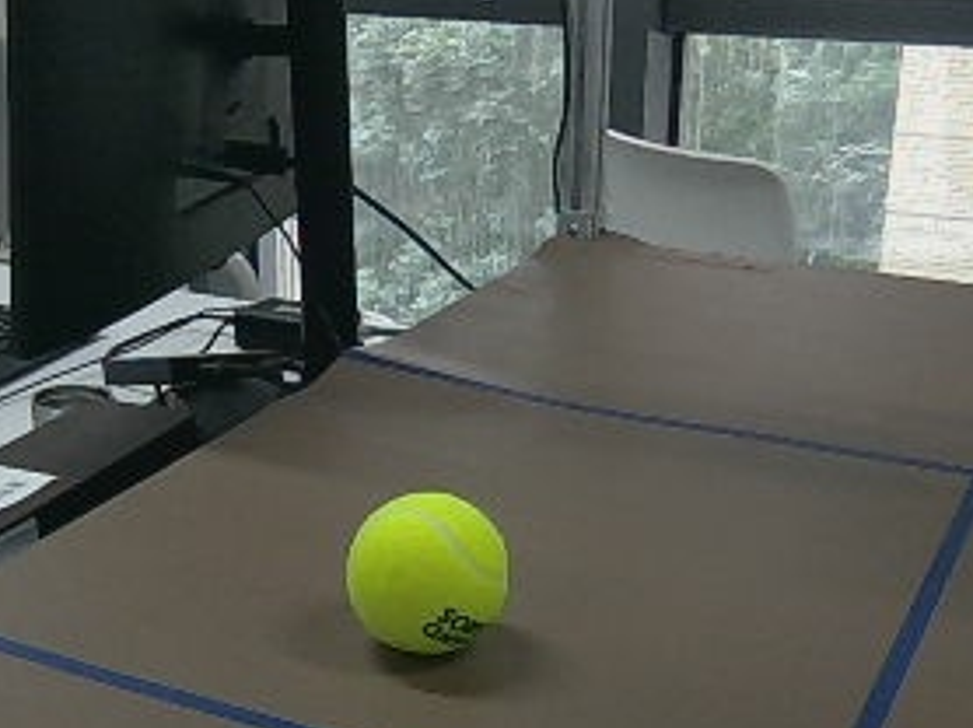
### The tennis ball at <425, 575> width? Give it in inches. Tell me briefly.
2.6 inches

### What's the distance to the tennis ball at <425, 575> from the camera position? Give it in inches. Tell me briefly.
26.2 inches, roughly.

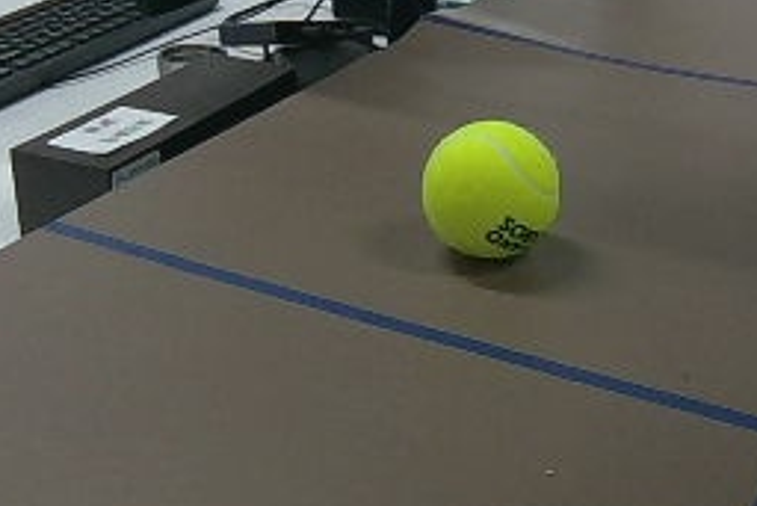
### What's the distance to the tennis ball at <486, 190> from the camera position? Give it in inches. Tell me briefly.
26.0 inches, roughly.

